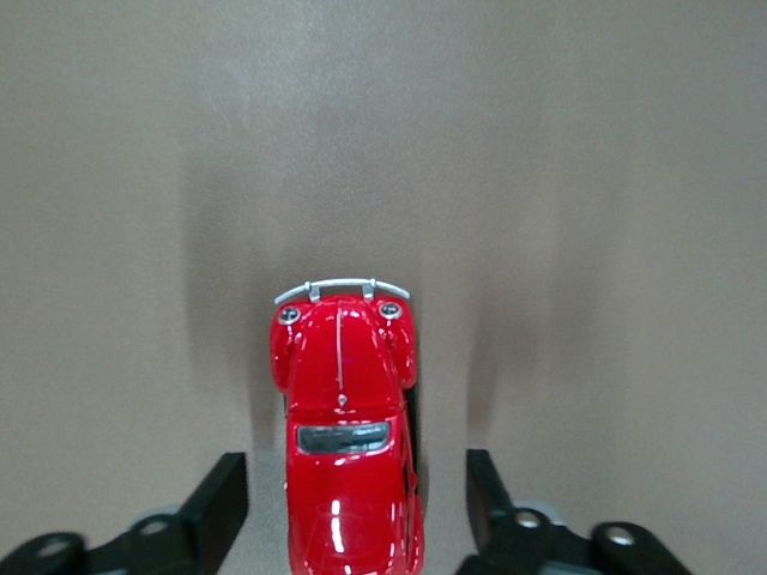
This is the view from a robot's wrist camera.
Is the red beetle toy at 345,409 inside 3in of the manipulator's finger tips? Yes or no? yes
